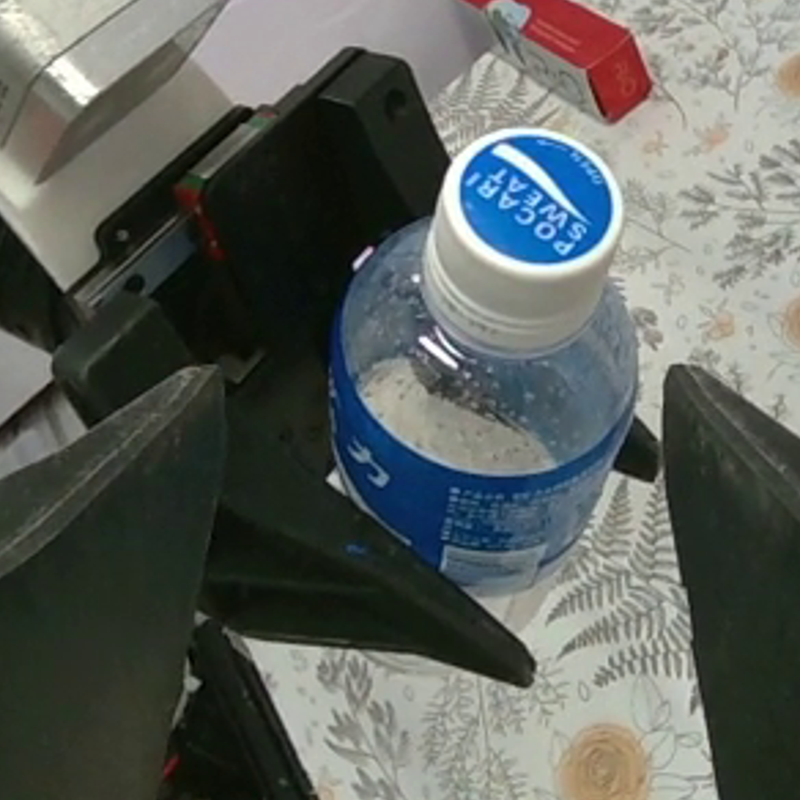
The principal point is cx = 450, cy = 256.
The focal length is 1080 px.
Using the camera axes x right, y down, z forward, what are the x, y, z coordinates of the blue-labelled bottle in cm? 0.6, 2.2, 19.1
